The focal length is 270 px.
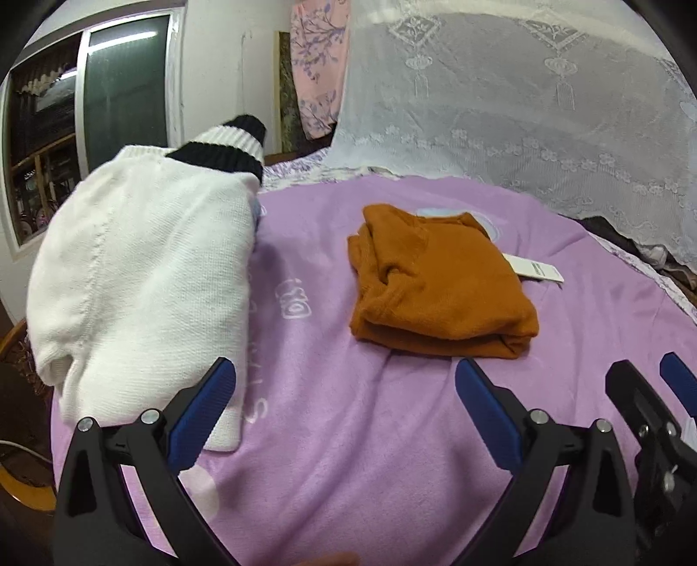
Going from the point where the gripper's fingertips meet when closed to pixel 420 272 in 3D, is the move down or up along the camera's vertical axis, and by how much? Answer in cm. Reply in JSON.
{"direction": "up", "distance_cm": 4.5}

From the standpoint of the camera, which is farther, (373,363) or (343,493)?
(373,363)

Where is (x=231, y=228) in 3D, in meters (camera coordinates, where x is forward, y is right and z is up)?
(0.154, -0.071, 0.036)

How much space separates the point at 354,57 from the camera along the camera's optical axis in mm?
701

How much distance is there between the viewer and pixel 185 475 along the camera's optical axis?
10.6cm

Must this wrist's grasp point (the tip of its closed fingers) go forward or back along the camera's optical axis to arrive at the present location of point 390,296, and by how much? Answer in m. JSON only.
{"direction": "forward", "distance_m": 0.035}

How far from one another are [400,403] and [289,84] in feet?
5.305

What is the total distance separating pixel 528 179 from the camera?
56.2 cm

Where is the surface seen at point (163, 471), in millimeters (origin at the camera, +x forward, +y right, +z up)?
(42, -45, -46)

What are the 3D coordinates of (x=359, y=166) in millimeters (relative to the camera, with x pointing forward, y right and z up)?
(768, 42, 368)

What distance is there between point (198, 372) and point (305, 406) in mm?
68

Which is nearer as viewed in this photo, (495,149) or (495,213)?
(495,213)

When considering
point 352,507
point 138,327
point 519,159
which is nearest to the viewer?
point 352,507

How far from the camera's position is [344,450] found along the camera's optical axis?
126 mm

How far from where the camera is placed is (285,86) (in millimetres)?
1194

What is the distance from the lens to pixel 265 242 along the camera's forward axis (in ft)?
1.098

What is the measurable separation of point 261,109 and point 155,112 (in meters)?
0.624

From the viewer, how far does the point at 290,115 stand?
4.267ft

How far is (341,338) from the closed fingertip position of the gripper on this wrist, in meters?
0.075

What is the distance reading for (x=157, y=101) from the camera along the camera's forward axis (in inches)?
35.37

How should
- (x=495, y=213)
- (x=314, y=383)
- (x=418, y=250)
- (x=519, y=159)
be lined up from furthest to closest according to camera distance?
1. (x=519, y=159)
2. (x=495, y=213)
3. (x=418, y=250)
4. (x=314, y=383)

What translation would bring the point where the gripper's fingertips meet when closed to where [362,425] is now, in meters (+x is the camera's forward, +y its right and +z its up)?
(0.011, 0.010, -0.047)

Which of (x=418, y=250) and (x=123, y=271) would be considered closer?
(x=123, y=271)

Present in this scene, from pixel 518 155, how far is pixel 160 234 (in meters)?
0.787

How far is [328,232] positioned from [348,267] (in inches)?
3.88

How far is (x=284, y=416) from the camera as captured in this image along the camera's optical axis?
0.478 ft

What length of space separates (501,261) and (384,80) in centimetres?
80.5
